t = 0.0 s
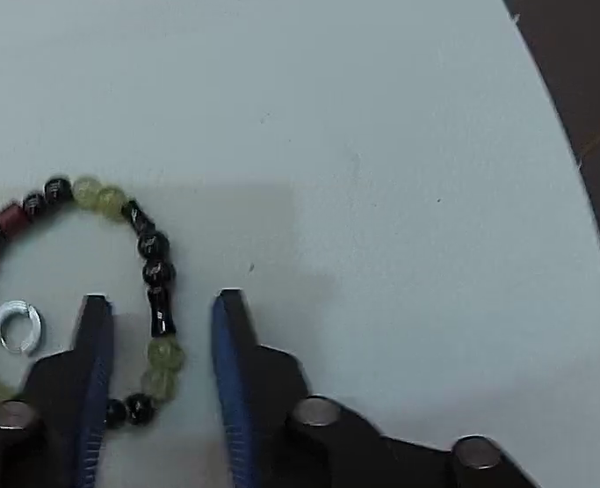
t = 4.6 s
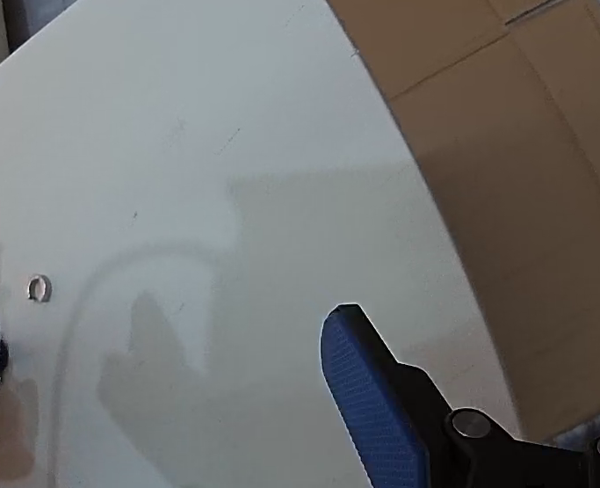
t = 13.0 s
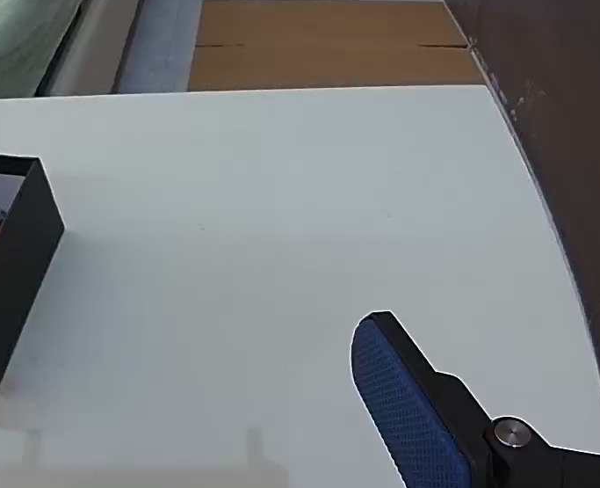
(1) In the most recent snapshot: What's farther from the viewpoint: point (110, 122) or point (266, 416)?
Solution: point (110, 122)
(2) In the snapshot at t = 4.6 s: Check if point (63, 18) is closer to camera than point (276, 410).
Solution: nope
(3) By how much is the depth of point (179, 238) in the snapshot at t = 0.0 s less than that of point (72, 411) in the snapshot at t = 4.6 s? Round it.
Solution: 3 inches
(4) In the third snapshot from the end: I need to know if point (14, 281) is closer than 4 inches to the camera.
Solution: nope
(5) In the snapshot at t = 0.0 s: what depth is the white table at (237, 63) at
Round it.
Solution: about 6 inches
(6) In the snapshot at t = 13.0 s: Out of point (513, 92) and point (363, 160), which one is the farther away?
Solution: point (513, 92)
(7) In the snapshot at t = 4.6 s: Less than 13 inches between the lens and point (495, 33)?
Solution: nope
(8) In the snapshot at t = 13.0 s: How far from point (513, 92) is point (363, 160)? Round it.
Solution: about 33 inches
